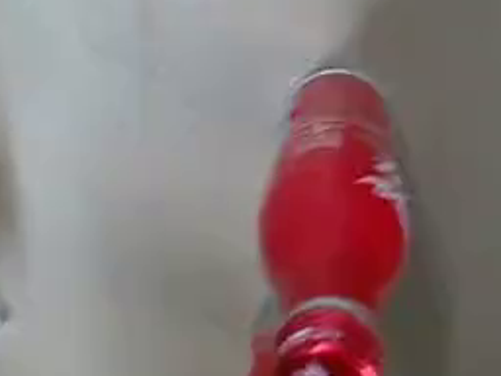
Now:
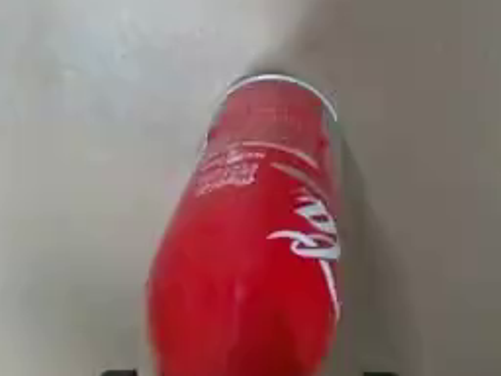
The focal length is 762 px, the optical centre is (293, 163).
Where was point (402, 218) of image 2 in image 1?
[441, 192]
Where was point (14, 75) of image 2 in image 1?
[116, 71]
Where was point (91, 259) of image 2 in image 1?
[172, 231]
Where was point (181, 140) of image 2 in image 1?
[255, 126]
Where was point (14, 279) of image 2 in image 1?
[104, 249]
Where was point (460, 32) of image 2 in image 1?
[492, 33]
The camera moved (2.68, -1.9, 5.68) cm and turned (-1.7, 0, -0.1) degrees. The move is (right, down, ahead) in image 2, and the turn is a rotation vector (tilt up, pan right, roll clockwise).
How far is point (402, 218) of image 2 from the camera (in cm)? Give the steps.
Same point in image 1: (441, 192)
Lens distortion: small
Without the rotation = (441, 192) rotated by (1.7, 0, 0.1) degrees = (441, 170)
Shift in y = 170 − 218 = -48 px
Pixels from centre = 170 − 163 = 7 px
Depth = (focal length × move down − pixels from centre × move ahead) / shift = (762 × (-1.9) − 7 × 5.68) / (-48) = (-1447.8 − 39.76) / (-48) = -1487.56 / (-48) = 31.0 cm
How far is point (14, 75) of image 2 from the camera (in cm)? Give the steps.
Same point in image 1: (116, 71)
Lens distortion: small
Without the rotation = (116, 71) rotated by (1.7, 0, 0.1) degrees = (115, 48)
Shift in x = 115 − 14 = 101 px
Pixels from centre = 115 − 293 = -178 px
Depth = (focal length × move right − pixels from centre × move ahead) / shift = (762 × 2.68 − (-178) × 5.68) / 101 = (2042.16 − (-1011.04)) / 101 = 3053.2 / 101 = 30.2 cm
